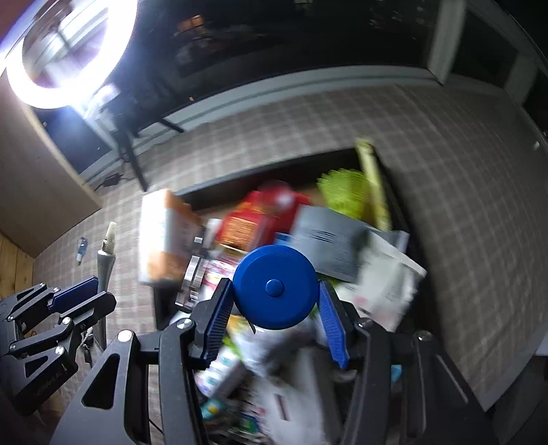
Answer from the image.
Please compare the surface at (268, 391) and the red packet located at (263, 215) and say which is nearer to the camera.
The nearer to the camera, of the surface at (268, 391) and the red packet located at (263, 215), is the surface at (268, 391).
in the picture how much farther away the surface at (366, 212) is than the surface at (282, 350)
[inches]
The surface at (366, 212) is farther from the camera than the surface at (282, 350) by 2.6 inches.
What is the depth value of the surface at (297, 144) (inches)?
The camera is separated from the surface at (297, 144) by 11.5 inches.
